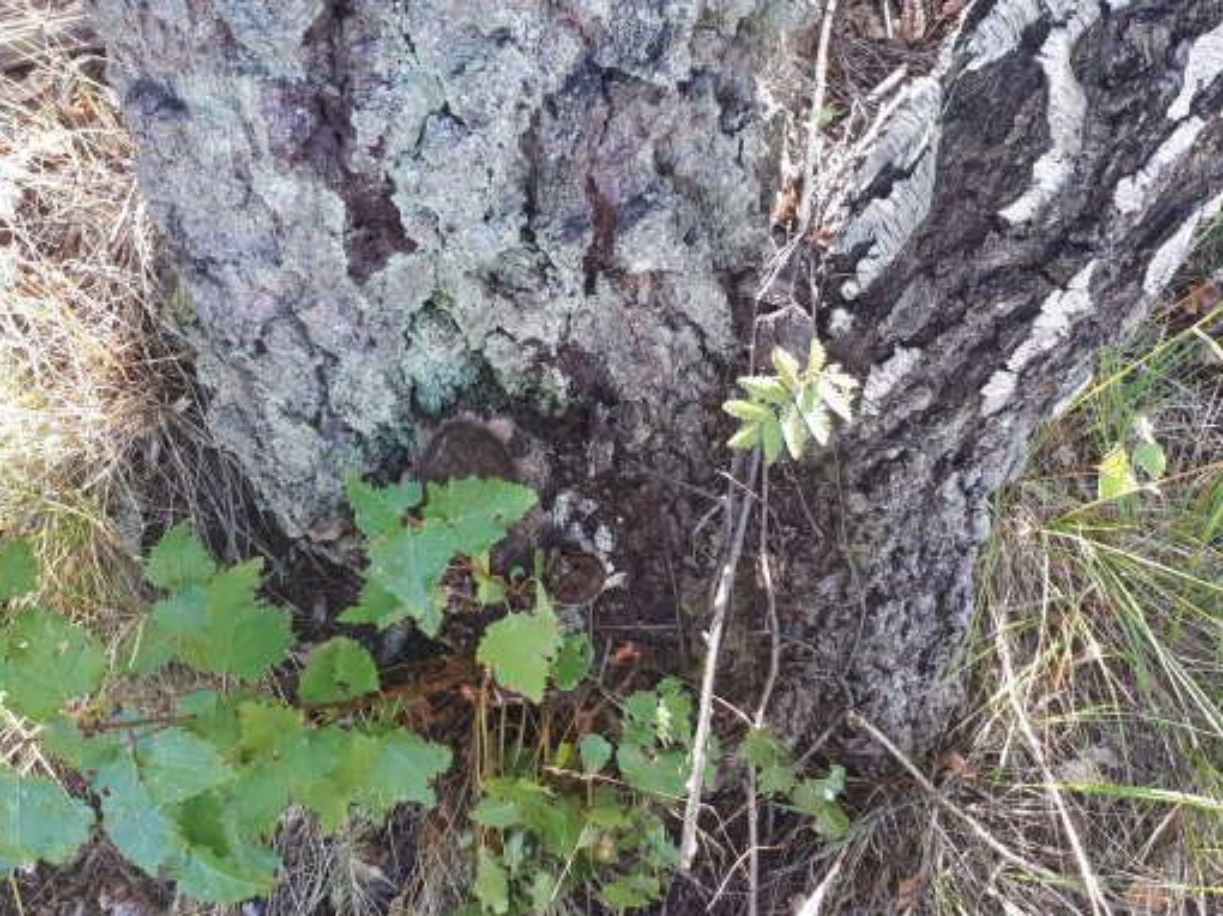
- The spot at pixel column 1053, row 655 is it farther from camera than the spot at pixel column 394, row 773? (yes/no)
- yes
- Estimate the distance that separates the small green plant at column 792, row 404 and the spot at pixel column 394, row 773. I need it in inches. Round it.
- As the crow flies, the small green plant at column 792, row 404 to the spot at pixel column 394, row 773 is 8 in.
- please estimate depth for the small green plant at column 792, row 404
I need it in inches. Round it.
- From the lens, the small green plant at column 792, row 404 is about 24 in away.
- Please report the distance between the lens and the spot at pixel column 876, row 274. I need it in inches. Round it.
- The range from the camera to the spot at pixel column 876, row 274 is 26 in.
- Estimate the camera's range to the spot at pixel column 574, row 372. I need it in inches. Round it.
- The depth of the spot at pixel column 574, row 372 is 27 in.
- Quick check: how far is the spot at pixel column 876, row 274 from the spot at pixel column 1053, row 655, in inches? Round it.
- The 3D distance between the spot at pixel column 876, row 274 and the spot at pixel column 1053, row 655 comes to 11 in.
